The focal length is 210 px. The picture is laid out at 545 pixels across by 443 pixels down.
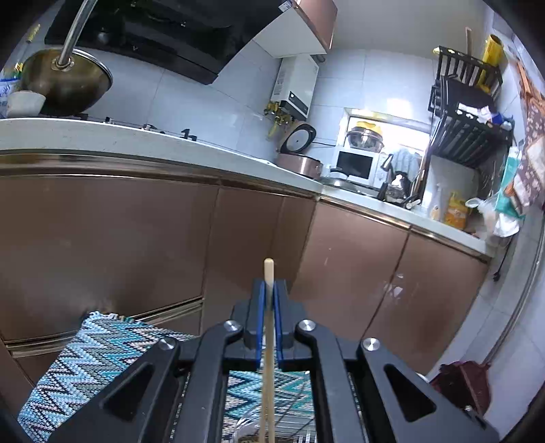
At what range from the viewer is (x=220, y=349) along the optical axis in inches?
2.59

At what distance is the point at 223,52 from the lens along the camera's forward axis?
2.256 ft

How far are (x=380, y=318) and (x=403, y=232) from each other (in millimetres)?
407

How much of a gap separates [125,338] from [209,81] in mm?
1080

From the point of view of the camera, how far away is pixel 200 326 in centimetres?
56.3

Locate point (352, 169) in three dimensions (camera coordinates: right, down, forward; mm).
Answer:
(581, -423, 1359)

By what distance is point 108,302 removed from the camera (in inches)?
12.12

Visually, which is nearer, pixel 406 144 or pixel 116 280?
pixel 116 280

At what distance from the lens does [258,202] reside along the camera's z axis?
2.003ft

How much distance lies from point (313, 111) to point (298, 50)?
0.592 m

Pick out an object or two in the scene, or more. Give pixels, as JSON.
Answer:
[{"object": "zigzag-patterned mat", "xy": [89, 361]}, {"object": "wooden chopstick", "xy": [268, 327]}, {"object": "wok", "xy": [68, 78]}]

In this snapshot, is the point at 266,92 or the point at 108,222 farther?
the point at 266,92

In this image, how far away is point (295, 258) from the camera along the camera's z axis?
3.219 feet

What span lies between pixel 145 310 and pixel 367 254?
0.854 metres

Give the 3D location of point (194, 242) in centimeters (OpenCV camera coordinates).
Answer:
(-17.5, 3.0, 46.5)

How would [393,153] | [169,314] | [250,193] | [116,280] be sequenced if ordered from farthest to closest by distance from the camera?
[393,153]
[250,193]
[169,314]
[116,280]

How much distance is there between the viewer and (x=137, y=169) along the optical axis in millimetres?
297

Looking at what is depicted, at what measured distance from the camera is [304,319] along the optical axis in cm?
8.6
